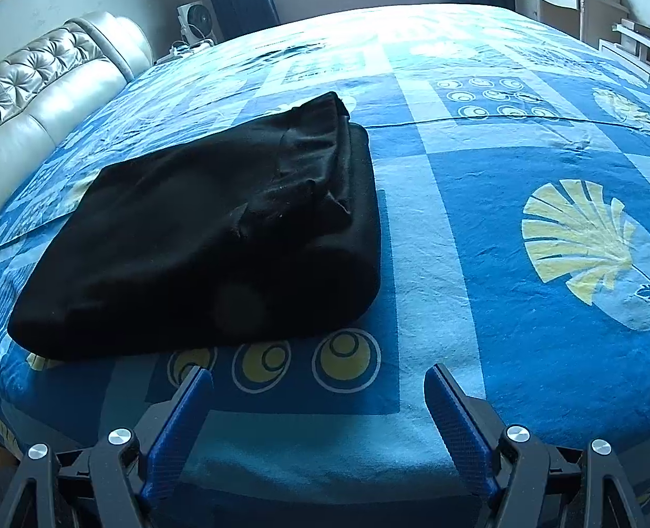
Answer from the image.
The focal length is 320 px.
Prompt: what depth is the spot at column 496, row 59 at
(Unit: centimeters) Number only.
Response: 44.8

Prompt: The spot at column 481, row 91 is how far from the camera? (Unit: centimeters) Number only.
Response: 35.3

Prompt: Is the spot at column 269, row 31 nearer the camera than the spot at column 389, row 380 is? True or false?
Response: false

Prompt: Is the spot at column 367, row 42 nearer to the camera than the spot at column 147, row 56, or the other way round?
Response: spot at column 367, row 42

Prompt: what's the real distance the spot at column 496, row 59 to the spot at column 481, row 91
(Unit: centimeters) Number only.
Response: 20.7

